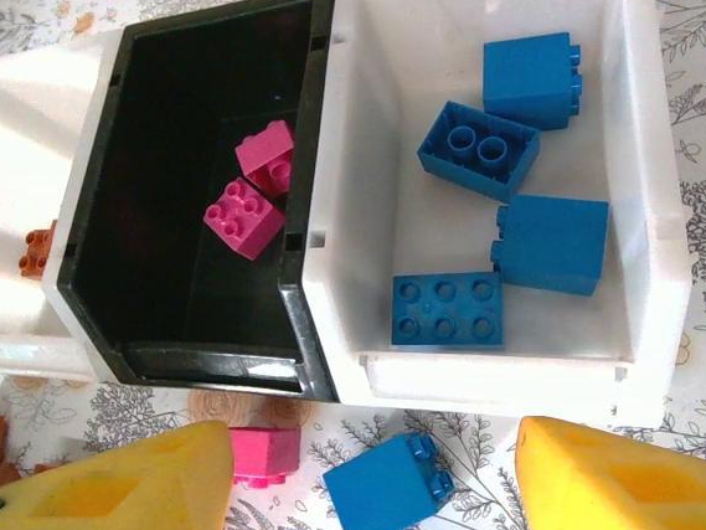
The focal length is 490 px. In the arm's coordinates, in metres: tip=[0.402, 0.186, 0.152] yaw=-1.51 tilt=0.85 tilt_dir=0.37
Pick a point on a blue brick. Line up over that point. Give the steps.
Blue brick: pixel (384, 489)
Spot straight below the gripper: (474, 439)
Gap right in the picture ≈ -0.032 m
Gap up in the picture ≈ -0.018 m
Picture right, in the arm's axes = (cos(yaw), sin(yaw)) = (cos(-1.51), sin(-1.51)) = (0.061, -0.998)
Picture up, in the arm's axes = (-sin(yaw), cos(yaw)) = (0.998, 0.061)
Move = gap right * picture right + gap up * picture up = -0.032 * (0.061, -0.998) + (-0.018) * (0.998, 0.061) = (-0.020, 0.031) m
New position = tip + move = (0.402, 0.186) + (-0.020, 0.031) = (0.382, 0.217) m
Length of the move = sqrt((-0.020)^2 + 0.031^2) = 0.037 m
Lined up before moving (within 0.02 m)? 0.037 >= 0.02, so no
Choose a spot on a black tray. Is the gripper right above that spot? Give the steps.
Black tray: pixel (216, 24)
Spot straight below the gripper: (474, 439)
Gap right in the picture ≈ -0.094 m
Gap up in the picture ≈ 0.189 m
Picture right, in the arm's axes = (cos(yaw), sin(yaw)) = (cos(-1.51), sin(-1.51)) = (0.061, -0.998)
Picture up, in the arm's axes = (-sin(yaw), cos(yaw)) = (0.998, 0.061)
Move = gap right * picture right + gap up * picture up = -0.094 * (0.061, -0.998) + 0.189 * (0.998, 0.061) = (0.183, 0.105) m
New position = tip + move = (0.402, 0.186) + (0.183, 0.105) = (0.585, 0.291) m
Length of the move = sqrt(0.183^2 + 0.105^2) = 0.211 m
Lined up (within 0.02 m)? 0.211 >= 0.02, so no
